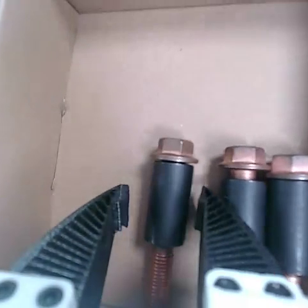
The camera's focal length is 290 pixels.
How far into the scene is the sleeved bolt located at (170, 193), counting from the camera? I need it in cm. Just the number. 13.9
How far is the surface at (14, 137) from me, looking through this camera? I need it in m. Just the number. 0.140
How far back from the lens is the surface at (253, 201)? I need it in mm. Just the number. 132
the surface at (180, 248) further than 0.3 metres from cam no
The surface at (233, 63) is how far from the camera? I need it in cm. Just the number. 16.0
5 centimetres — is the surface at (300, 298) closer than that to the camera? no
